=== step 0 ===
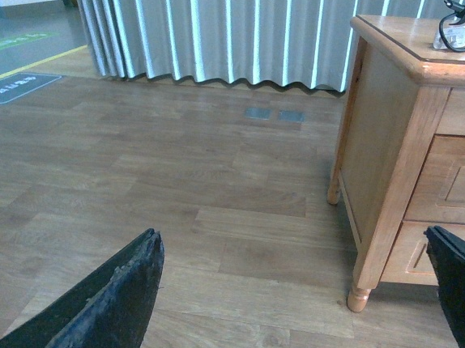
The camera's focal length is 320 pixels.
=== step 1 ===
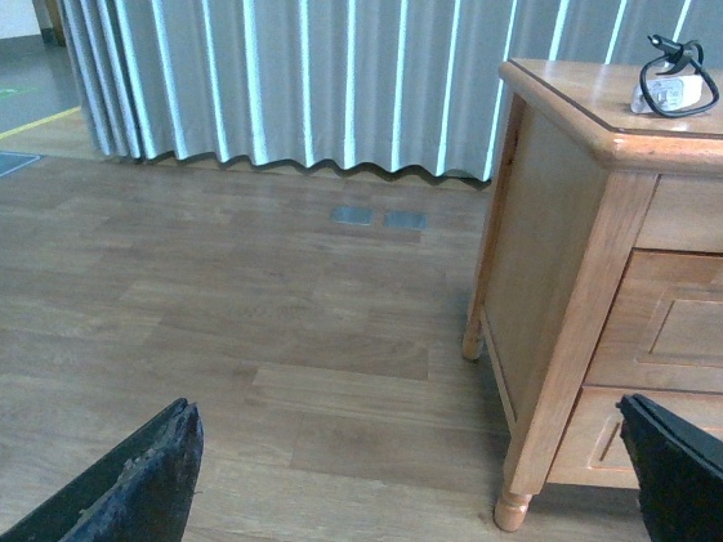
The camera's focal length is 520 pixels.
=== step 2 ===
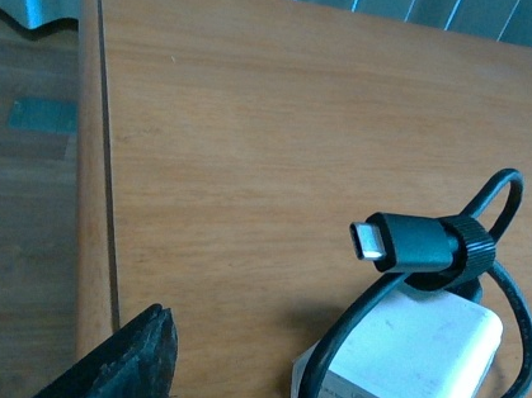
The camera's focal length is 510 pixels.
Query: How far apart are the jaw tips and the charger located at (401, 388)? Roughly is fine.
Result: 3 centimeters
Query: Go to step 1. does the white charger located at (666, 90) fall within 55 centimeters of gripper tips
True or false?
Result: True
